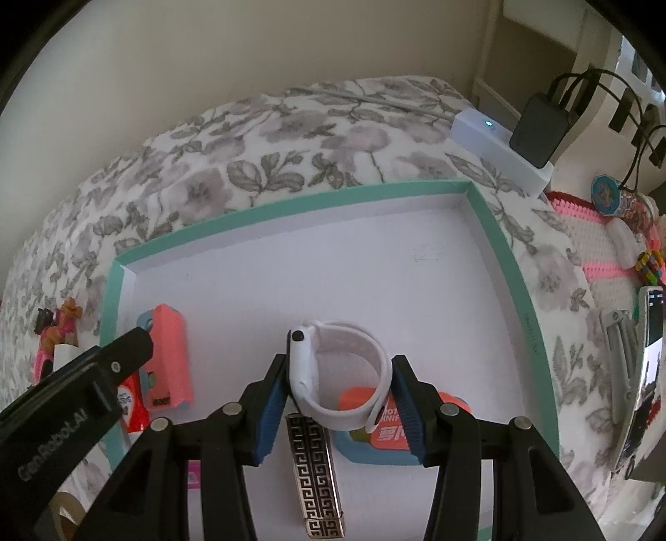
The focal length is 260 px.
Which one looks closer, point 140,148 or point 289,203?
point 289,203

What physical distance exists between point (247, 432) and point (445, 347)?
12.4 cm

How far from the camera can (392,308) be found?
0.516 feet

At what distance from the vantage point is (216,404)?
0.460 feet

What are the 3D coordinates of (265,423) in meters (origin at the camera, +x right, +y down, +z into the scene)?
(-0.023, 0.042, 0.072)

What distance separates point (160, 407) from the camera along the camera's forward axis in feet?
0.39

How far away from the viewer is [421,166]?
0.668 ft

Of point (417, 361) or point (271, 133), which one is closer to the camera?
point (417, 361)

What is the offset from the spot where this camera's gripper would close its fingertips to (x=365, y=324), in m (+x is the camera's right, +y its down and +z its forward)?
(0.015, -0.017, 0.025)

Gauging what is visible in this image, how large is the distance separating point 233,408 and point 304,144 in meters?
0.24

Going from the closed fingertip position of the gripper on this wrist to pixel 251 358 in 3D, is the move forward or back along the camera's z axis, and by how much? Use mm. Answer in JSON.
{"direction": "forward", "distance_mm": 21}

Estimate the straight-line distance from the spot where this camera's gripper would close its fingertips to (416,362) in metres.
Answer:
0.05

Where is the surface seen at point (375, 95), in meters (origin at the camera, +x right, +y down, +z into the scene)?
(0.049, -0.261, 0.261)

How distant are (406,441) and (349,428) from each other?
32 millimetres

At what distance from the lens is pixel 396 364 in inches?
4.02

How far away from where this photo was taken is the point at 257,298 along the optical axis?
0.16 metres

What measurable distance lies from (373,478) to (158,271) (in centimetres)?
22.0

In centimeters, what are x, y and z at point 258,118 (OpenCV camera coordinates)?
(-9.8, -21.5, 25.1)

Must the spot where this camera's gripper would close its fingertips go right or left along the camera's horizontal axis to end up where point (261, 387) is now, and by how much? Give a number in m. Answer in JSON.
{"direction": "left", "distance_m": 0.029}

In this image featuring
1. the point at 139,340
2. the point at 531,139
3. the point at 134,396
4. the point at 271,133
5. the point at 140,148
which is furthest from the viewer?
the point at 140,148

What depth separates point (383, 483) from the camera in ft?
0.39

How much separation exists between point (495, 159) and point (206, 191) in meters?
0.29

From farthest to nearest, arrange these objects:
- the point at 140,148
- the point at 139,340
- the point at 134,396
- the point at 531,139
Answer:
1. the point at 140,148
2. the point at 531,139
3. the point at 134,396
4. the point at 139,340

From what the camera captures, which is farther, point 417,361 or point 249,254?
point 249,254

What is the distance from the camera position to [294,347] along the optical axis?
0.11 metres

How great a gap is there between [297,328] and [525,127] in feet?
0.82

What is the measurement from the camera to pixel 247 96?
29.5 centimetres
